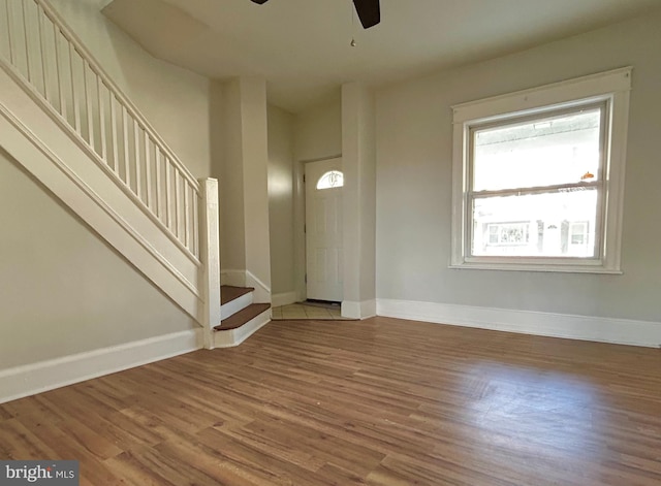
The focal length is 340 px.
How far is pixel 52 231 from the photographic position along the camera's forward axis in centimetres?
232

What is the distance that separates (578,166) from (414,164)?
166 centimetres

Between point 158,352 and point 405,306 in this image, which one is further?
point 405,306

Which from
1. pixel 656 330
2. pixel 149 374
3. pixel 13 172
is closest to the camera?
pixel 13 172

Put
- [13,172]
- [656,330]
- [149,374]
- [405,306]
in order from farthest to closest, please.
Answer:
[405,306]
[656,330]
[149,374]
[13,172]

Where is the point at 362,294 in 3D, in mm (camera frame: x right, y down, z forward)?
(400, 656, 4297)

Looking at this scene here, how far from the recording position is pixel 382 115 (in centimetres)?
439

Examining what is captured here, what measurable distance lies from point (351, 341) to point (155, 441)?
2.00 meters

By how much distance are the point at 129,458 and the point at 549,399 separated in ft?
7.73

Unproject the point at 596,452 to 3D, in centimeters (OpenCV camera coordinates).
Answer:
(125, 98, 158)

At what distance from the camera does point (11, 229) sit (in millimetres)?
2172

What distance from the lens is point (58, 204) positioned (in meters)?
2.34

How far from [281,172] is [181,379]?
334cm

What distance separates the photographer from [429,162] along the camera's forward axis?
409 centimetres

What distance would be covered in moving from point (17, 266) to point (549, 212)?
4.53m

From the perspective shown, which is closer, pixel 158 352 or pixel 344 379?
pixel 344 379

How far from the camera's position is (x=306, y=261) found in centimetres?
530

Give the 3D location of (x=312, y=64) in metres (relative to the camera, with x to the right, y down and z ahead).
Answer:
(-0.20, -2.00, 3.79)

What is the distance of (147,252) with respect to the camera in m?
2.76

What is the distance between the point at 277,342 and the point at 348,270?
1.38 metres

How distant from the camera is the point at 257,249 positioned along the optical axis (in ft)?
13.9

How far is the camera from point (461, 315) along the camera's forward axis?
13.0 ft

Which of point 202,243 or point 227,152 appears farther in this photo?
point 227,152
